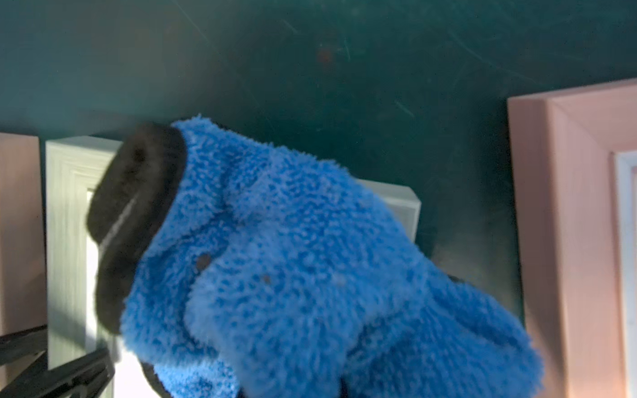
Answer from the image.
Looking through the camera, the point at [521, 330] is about 3.4 in away.
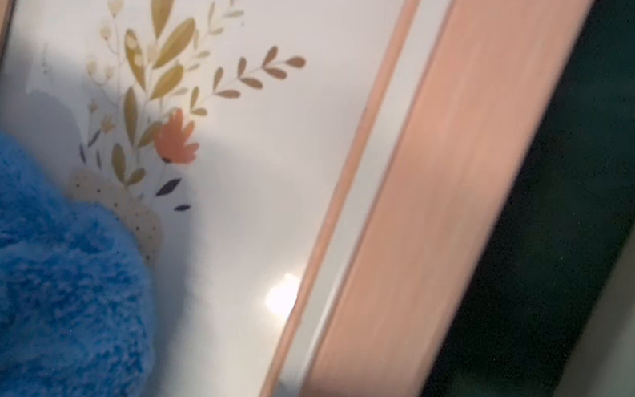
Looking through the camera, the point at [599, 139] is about 3.6 in away.
